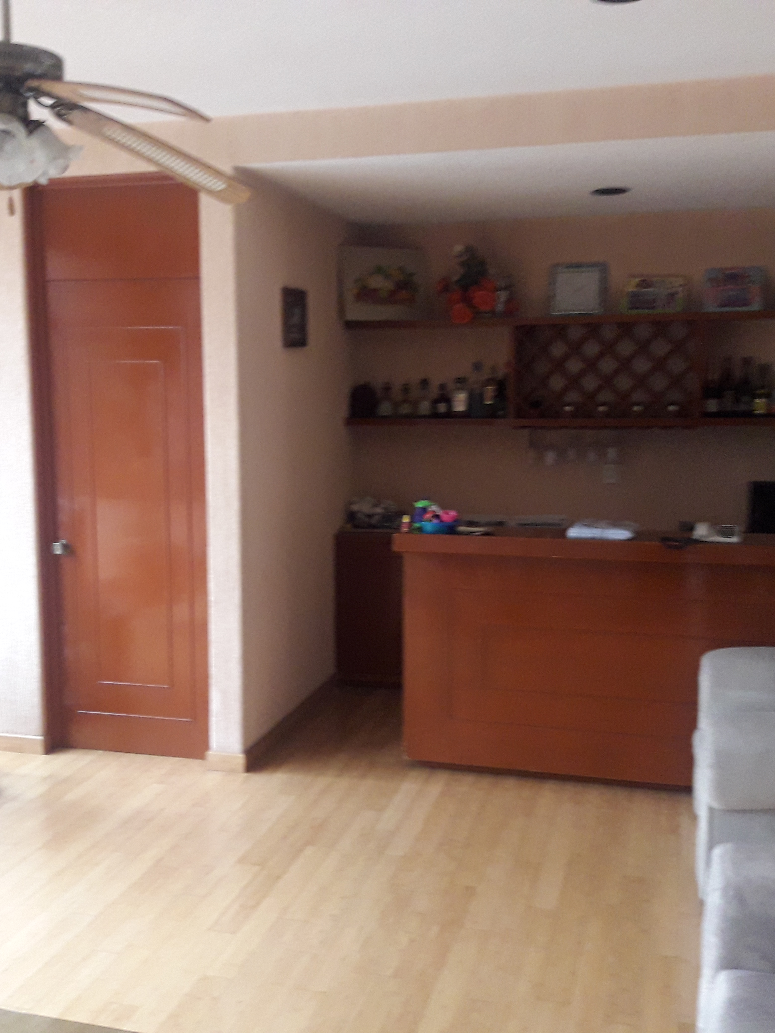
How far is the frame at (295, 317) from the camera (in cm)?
521.2
